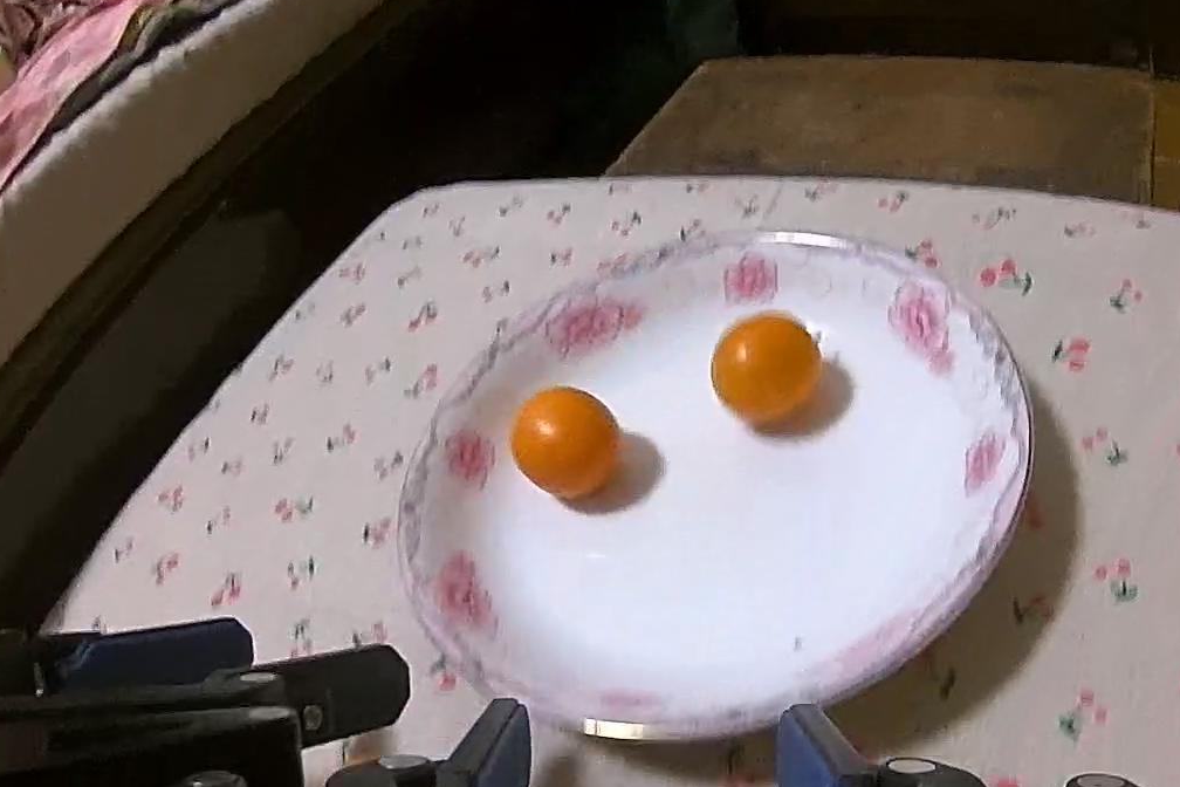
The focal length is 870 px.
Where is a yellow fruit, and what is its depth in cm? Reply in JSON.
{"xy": [568, 443], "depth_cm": 26.2}
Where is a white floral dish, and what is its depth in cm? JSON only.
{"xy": [743, 575], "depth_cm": 24.7}
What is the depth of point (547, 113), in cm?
69.5
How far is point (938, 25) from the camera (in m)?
0.87
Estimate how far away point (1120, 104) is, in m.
0.36
